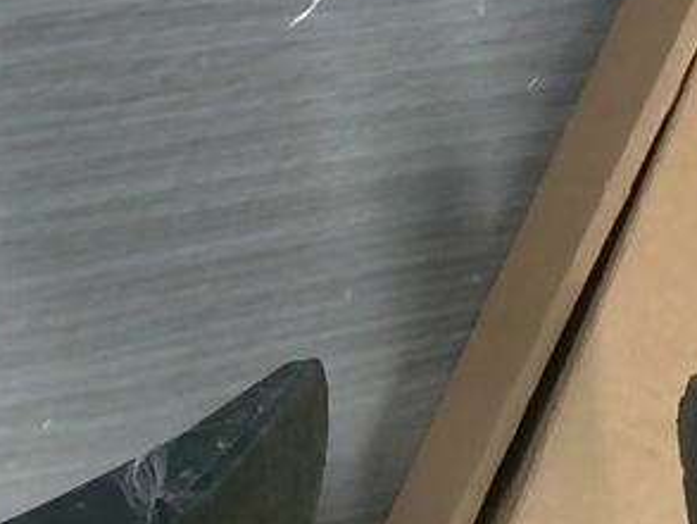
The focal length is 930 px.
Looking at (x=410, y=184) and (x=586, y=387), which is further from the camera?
(x=410, y=184)

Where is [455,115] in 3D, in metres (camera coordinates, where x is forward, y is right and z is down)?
(0.254, 0.030, -0.040)

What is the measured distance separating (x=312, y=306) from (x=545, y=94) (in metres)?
0.087

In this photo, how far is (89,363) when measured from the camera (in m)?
0.257

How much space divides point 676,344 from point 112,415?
0.149m

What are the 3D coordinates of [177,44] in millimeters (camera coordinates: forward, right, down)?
(249, -43, -56)

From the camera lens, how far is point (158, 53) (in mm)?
249

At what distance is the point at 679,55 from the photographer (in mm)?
191

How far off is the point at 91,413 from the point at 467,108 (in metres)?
0.128

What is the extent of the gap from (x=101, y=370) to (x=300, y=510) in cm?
13.4

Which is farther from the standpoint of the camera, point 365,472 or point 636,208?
point 365,472

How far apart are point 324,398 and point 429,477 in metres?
0.092

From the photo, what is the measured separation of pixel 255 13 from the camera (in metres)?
0.249

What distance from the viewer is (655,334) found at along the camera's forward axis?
19.1 cm

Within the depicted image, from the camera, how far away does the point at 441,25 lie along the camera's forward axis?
25.1 centimetres

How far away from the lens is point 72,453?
25.9 cm

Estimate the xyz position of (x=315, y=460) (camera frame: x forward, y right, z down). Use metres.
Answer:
(0.147, -0.005, 0.031)

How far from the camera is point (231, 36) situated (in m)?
0.249

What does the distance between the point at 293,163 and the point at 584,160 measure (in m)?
0.078

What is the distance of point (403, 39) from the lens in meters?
0.251

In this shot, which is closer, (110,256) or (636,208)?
(636,208)
